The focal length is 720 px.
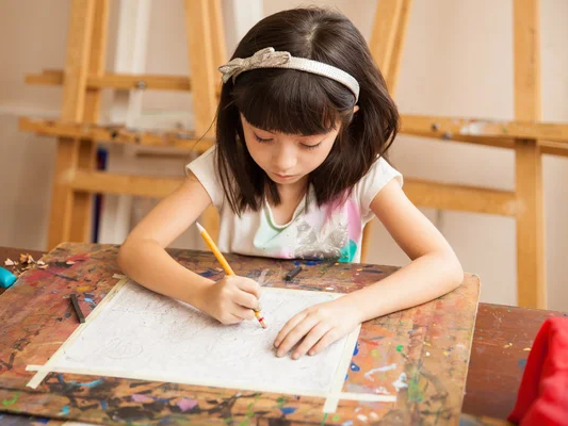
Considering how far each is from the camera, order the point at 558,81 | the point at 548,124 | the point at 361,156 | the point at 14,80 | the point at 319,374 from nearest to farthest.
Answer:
the point at 319,374 → the point at 361,156 → the point at 548,124 → the point at 558,81 → the point at 14,80

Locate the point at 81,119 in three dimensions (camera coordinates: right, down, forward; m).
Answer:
(-0.64, -0.29, 2.26)

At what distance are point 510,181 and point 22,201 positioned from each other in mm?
1804

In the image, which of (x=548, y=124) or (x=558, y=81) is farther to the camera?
(x=558, y=81)

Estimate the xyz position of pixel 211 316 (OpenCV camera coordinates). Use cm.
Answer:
(-11, 16, 110)

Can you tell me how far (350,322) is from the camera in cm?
105

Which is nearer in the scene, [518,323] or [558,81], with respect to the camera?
[518,323]

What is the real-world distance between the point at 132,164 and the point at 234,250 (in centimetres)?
116

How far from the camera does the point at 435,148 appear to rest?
2.30 metres

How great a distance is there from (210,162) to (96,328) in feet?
1.64

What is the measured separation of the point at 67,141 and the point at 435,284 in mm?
1470

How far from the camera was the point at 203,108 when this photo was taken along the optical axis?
2.10m

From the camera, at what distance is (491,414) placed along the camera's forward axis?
877mm

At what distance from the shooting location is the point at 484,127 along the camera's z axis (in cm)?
187

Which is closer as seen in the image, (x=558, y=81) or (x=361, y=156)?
(x=361, y=156)

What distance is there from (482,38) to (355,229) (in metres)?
0.99

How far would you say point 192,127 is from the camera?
2.35m

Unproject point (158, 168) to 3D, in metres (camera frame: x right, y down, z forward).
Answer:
(-0.45, -0.16, 2.54)

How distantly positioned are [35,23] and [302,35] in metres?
1.70

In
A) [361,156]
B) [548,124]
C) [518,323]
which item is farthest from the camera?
[548,124]

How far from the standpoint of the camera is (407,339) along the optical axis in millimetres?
1018

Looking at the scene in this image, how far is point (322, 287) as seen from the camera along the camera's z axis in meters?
1.19

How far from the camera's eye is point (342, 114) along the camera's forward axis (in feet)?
4.04
